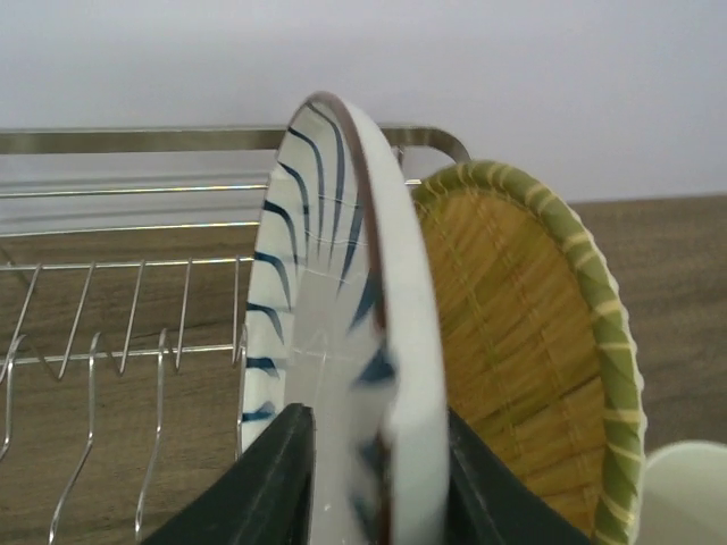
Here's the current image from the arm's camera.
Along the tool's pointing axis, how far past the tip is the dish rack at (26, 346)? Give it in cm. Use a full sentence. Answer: The axial distance from the jaws to the dish rack at (26, 346) is 14.9 cm.
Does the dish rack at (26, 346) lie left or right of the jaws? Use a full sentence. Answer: In this image, the dish rack at (26, 346) sits on the gripper's left.
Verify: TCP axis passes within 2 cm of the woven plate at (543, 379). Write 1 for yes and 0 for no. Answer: 0
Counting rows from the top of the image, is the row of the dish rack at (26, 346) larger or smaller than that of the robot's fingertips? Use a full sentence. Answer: The row number is smaller for the dish rack at (26, 346).
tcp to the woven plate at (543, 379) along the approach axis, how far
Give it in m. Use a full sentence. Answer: Measured along the approach axis, the fingertips are short of the woven plate at (543, 379) by 0.034 m.
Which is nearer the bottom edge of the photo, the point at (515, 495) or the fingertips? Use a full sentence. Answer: The point at (515, 495) is nearer the bottom of the photo than the fingertips.
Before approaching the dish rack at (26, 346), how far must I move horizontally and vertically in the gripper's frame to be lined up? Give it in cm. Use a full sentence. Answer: Aligning the claw with the dish rack at (26, 346) in the gripper's frame takes 20.8 cm to the left and 8.3 cm down.
